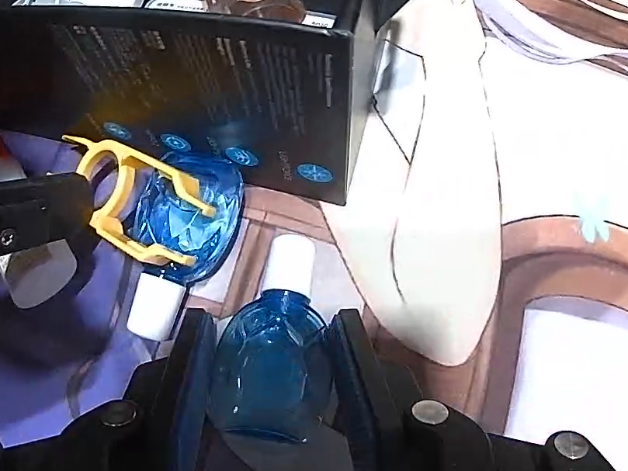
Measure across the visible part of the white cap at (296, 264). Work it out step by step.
True size ≈ 1.4 cm
Edges: (266, 261), (313, 267)
Size in the image = sqrt((313 - 266)^2 + (267 - 261)^2) = 47 px
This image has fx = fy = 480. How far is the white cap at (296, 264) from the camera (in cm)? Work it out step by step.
Distance from the camera = focal length * true size / size in the image = 480 * 1.4 / 47 = 14.3 cm
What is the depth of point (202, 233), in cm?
13.9
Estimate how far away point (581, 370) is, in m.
0.115
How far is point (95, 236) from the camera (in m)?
0.152
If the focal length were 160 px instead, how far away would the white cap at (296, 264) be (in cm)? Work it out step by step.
Distance from the camera = focal length * true size / size in the image = 160 * 1.4 / 47 = 4.8 cm
